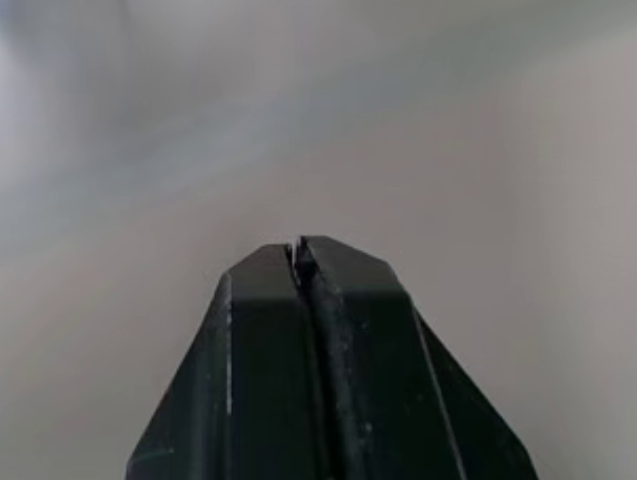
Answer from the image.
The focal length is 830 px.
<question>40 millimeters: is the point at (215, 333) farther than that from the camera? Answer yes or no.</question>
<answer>Yes.</answer>
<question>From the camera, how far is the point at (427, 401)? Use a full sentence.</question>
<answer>In camera coordinates, the point at (427, 401) has a depth of 67 millimeters.</answer>
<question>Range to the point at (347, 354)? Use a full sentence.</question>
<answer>The range from the camera to the point at (347, 354) is 69 millimeters.</answer>
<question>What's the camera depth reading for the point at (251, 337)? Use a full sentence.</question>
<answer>In camera coordinates, the point at (251, 337) has a depth of 70 millimeters.</answer>
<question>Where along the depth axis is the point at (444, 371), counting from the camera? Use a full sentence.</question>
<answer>In camera coordinates, the point at (444, 371) has a depth of 71 millimeters.</answer>
